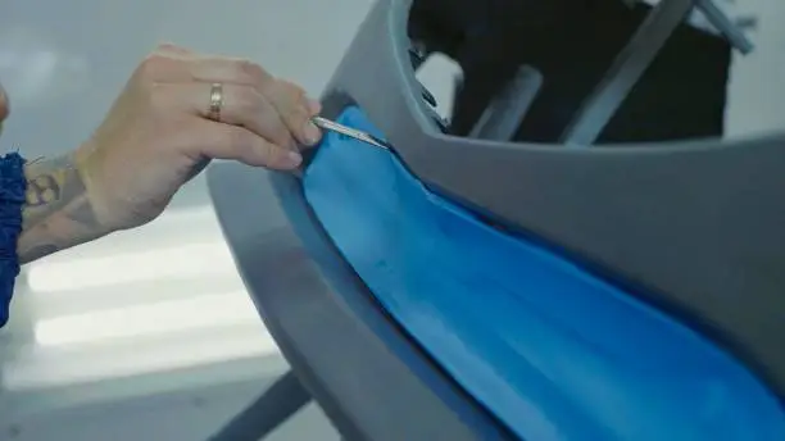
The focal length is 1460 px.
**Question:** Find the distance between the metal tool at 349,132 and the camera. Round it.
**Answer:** About 85 centimetres from the camera.

